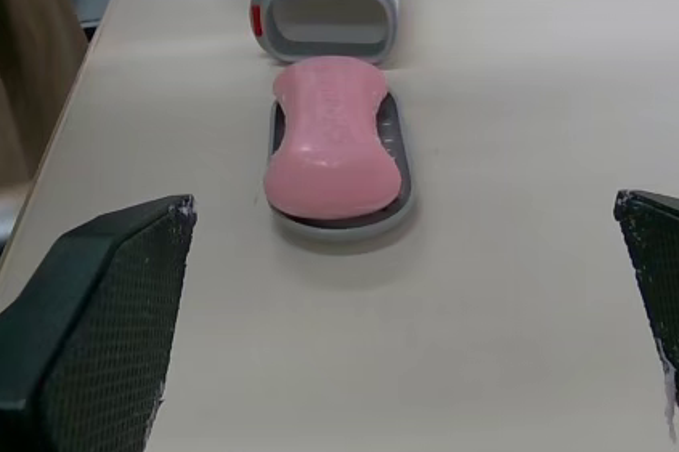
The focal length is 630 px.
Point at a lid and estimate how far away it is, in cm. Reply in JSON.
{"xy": [302, 16], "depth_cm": 29.6}
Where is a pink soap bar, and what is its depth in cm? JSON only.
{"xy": [331, 169], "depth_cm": 20.6}
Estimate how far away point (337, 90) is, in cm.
24.4
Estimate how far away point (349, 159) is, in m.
0.210
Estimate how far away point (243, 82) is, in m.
0.294
